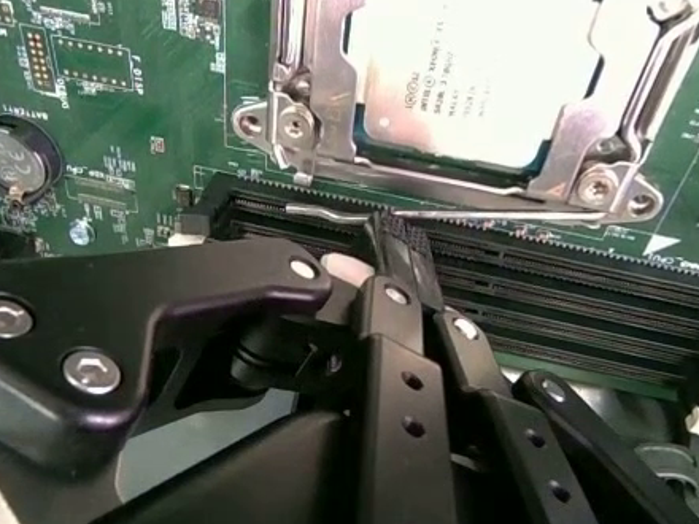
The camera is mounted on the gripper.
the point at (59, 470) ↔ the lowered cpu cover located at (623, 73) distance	119 millimeters
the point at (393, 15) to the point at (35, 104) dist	98 millimeters
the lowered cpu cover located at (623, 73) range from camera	125 millimeters
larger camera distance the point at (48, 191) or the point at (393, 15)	the point at (48, 191)
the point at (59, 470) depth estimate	67 millimeters
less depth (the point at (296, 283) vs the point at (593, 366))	the point at (296, 283)
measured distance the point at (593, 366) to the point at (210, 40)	131 millimeters
